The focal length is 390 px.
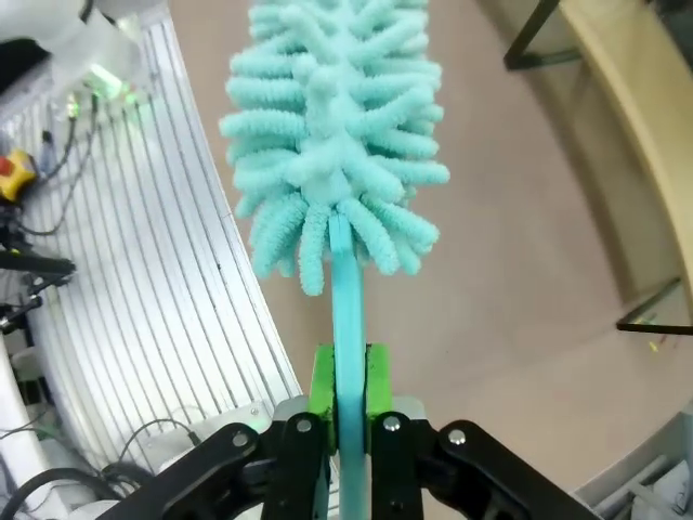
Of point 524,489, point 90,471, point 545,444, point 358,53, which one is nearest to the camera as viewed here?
point 524,489

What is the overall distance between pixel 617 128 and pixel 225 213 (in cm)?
63.9

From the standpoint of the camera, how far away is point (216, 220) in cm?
60.3

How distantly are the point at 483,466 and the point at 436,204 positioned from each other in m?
0.41

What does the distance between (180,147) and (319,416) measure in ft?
2.09

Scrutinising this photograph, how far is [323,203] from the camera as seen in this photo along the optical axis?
107 mm

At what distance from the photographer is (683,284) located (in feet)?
1.02

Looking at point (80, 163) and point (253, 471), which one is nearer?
point (253, 471)

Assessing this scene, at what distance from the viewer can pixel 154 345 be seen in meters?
0.59

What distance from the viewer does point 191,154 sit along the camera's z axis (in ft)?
2.02

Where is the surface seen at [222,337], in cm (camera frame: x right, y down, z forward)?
(-19.6, 10.9, 58.7)

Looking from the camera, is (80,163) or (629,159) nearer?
(629,159)

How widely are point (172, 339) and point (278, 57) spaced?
1.904 ft

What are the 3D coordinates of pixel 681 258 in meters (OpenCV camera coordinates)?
(0.352, -0.010, 0.303)

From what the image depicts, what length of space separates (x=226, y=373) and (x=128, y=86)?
56.3 centimetres

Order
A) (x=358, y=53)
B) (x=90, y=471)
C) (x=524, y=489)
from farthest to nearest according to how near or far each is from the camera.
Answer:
(x=90, y=471)
(x=358, y=53)
(x=524, y=489)

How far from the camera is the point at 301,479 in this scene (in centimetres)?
7.9

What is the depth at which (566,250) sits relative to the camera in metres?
0.46

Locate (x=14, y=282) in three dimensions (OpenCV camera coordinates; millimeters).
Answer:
(-640, 27, 557)

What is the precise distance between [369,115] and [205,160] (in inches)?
23.00

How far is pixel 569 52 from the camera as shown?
483 mm

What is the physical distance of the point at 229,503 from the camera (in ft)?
0.28

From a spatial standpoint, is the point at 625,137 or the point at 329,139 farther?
the point at 625,137
